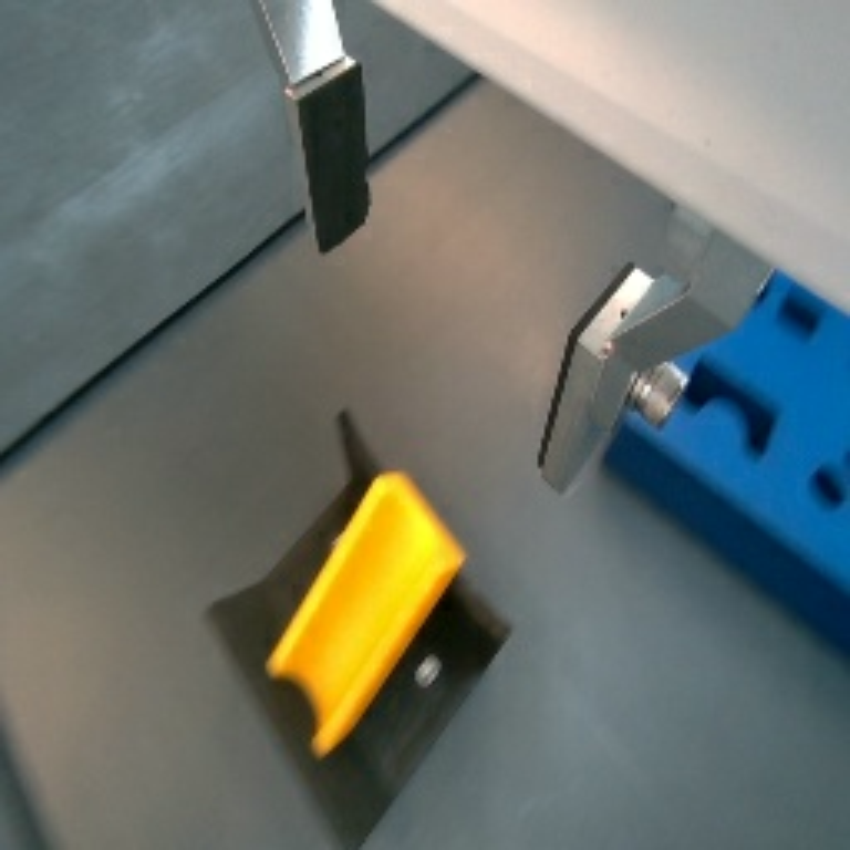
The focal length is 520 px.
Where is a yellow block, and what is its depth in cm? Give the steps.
Position in the image: (386, 572)
Endpoints: (317, 585), (408, 646)
Apparent size = sqrt((408 - 317)^2 + (646 - 585)^2) = 110 px
Actual size ≈ 5.1 cm
Depth = focal length * actual size / apparent size = 520 * 5.1 / 110 = 24.1 cm
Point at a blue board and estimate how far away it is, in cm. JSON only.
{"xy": [755, 456], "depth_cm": 30.9}
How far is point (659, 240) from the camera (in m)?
0.414
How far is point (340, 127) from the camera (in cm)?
14.2
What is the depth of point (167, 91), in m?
0.360
